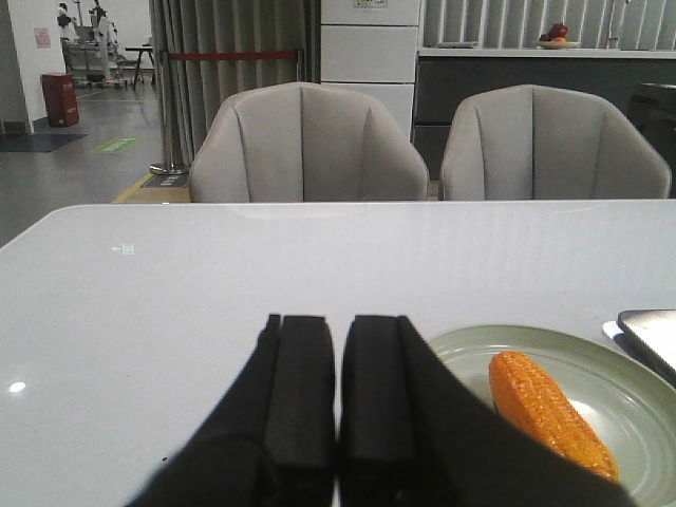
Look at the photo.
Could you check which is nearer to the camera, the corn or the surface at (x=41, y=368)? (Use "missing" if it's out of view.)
That would be the corn.
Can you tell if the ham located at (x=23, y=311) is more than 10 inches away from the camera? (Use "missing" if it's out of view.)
missing
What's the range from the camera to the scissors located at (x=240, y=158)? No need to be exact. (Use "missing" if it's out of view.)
missing
